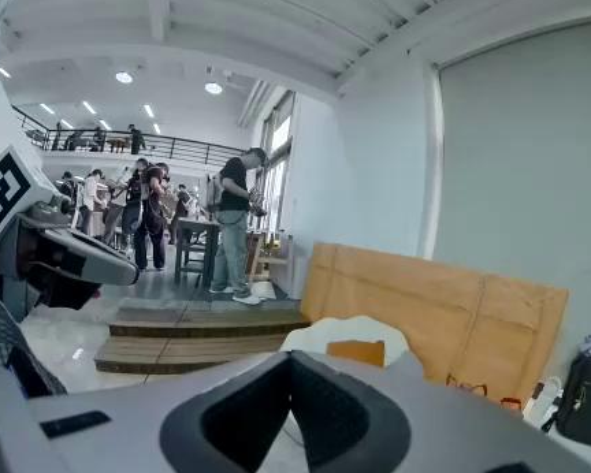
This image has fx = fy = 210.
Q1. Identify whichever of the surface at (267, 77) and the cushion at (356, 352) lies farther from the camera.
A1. the surface at (267, 77)

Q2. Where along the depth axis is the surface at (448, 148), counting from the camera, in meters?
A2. 1.217 m

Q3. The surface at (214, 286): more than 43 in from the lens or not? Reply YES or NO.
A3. YES

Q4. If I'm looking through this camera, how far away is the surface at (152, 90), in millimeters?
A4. 4895 mm

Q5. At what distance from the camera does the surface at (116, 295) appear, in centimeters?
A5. 162.6 cm

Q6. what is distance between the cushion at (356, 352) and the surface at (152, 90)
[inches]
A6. 313.8 in

